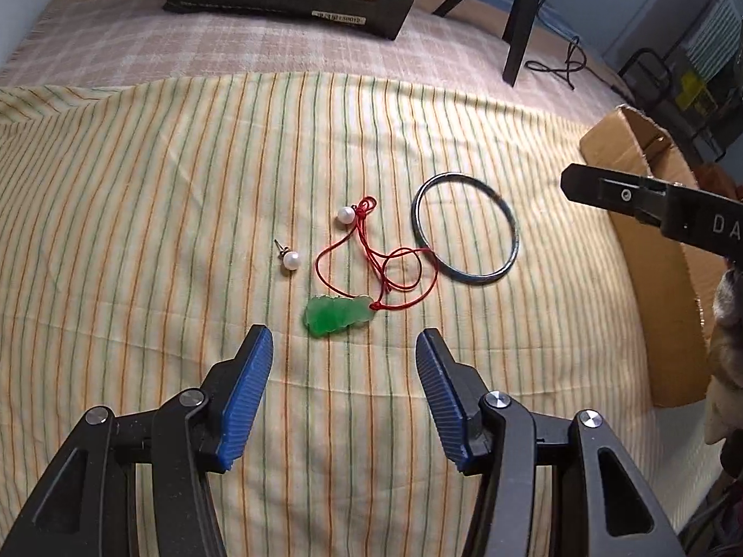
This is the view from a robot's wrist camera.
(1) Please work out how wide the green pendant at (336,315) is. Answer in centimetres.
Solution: It's about 1.6 cm across.
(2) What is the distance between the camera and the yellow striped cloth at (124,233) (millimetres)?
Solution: It's 139 mm away.
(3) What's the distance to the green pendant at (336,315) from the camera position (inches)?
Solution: I'd estimate 5.8 in.
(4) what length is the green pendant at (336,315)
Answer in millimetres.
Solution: around 32 mm
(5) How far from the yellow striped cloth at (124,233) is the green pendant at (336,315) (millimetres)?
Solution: Approximately 111 mm.
